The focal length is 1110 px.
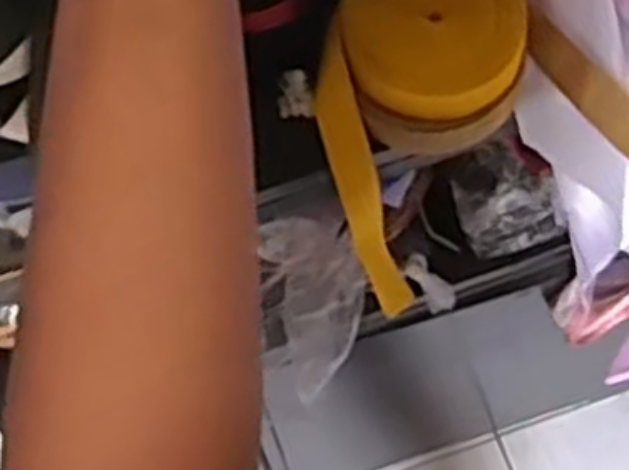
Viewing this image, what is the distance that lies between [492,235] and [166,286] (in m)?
0.628

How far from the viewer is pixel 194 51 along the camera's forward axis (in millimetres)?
269

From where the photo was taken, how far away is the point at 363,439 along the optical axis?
1501 mm

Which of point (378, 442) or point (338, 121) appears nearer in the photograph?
point (338, 121)

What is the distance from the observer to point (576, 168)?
64.6 centimetres

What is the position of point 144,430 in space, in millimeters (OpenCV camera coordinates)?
(-42, 49, 277)

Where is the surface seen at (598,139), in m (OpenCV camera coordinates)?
(0.163, -0.055, 0.636)

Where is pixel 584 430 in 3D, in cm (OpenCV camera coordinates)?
(37.1, 26.8, 149.1)

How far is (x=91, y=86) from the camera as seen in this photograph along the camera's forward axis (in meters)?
0.268

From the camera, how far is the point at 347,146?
2.096 feet

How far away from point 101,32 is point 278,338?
47.7 cm

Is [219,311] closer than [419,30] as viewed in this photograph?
Yes

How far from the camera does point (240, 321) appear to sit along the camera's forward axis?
0.293 meters

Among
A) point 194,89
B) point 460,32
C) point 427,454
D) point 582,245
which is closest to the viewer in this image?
point 194,89

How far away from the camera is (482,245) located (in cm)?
88.3

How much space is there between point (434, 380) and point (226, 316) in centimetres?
126.3

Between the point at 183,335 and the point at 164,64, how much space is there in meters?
0.066

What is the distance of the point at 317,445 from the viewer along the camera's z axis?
4.903 ft

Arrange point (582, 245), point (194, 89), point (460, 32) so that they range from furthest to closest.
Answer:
point (582, 245) → point (460, 32) → point (194, 89)

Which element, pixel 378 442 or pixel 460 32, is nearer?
pixel 460 32

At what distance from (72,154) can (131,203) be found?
18 millimetres

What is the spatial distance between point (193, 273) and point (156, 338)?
0.73 inches

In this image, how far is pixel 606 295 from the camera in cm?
102.1
